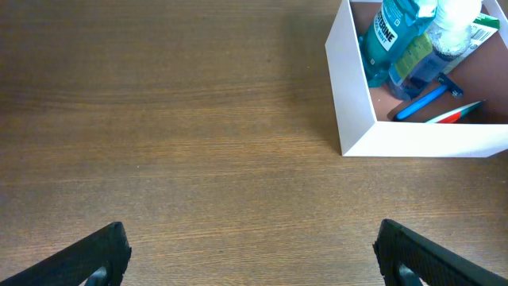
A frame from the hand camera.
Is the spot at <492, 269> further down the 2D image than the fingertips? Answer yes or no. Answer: yes
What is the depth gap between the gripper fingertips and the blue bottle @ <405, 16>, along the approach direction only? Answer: 22.9 centimeters
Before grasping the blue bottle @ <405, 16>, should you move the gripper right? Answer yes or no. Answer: yes
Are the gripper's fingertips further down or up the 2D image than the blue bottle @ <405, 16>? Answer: down
